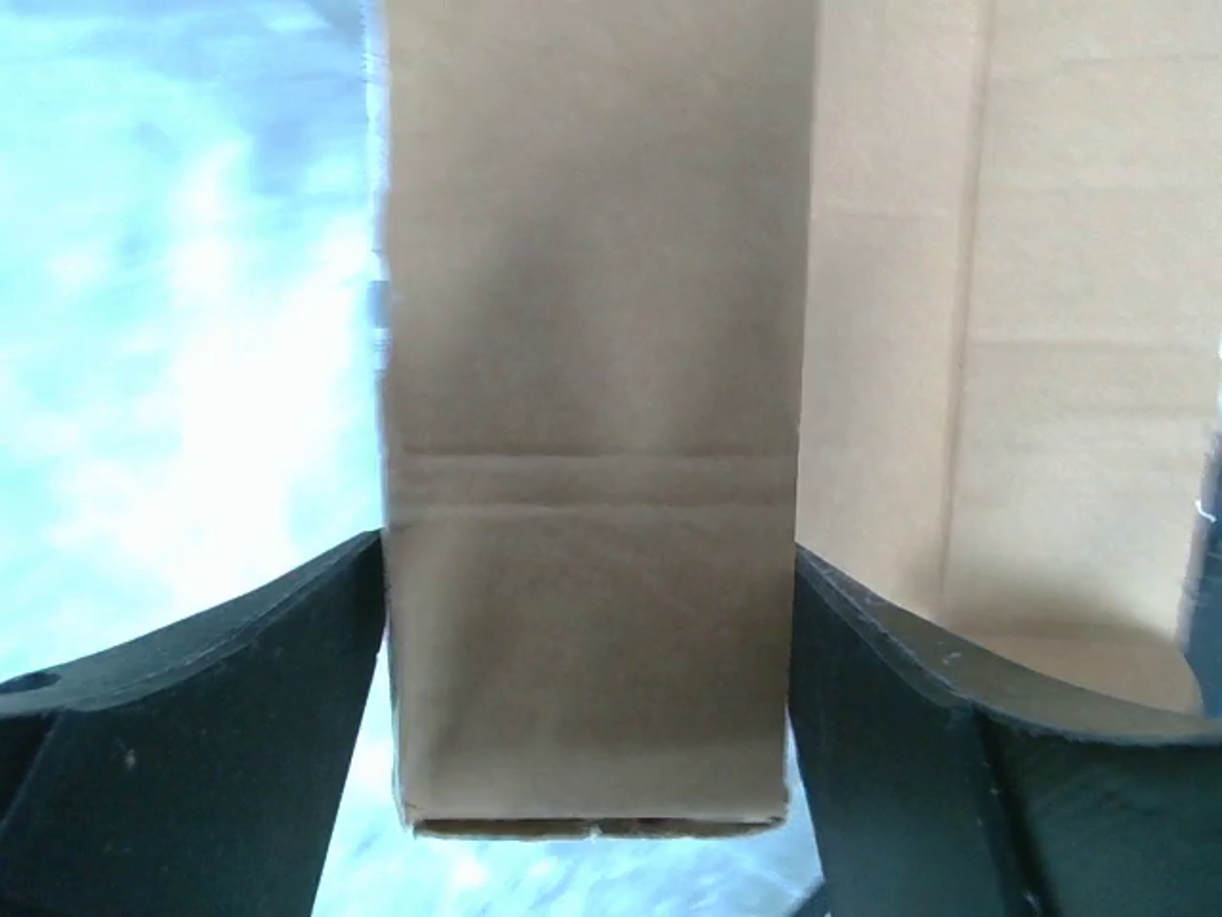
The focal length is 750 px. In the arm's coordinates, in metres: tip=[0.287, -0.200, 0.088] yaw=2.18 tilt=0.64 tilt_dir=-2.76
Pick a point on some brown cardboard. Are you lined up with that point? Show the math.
Brown cardboard: pixel (592, 478)
Where the gripper would land if lowered straight down: (578, 552)
Offset right in the picture ≈ -0.001 m
Offset up in the picture ≈ 0.023 m
Picture right, in the arm's axes = (cos(yaw), sin(yaw)) = (cos(2.18), sin(2.18)) = (-0.572, 0.820)
Picture up, in the arm's axes = (-sin(yaw), cos(yaw)) = (-0.820, -0.572)
Move = offset right × picture right + offset up × picture up = -0.001 × (-0.572, 0.820) + 0.023 × (-0.820, -0.572) = (-0.018, -0.014) m
Target = tip + move = (0.287, -0.200) + (-0.018, -0.014) = (0.269, -0.214) m
Length of the move = √((-0.018)² + (-0.014)²) = 0.023 m
Lined up (within 0.02 m)? 0.023 ≥ 0.02, so no
